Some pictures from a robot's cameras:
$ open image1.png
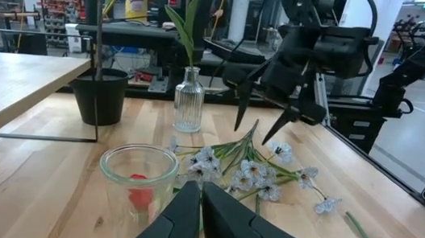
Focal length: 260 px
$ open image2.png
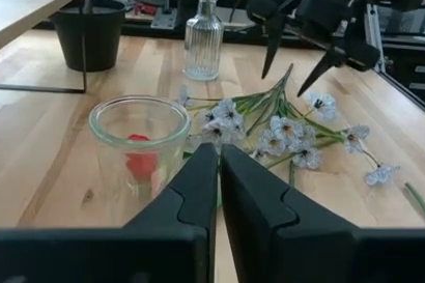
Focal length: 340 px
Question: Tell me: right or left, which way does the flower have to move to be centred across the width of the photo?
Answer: Left

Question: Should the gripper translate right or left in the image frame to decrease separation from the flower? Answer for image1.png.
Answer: Right

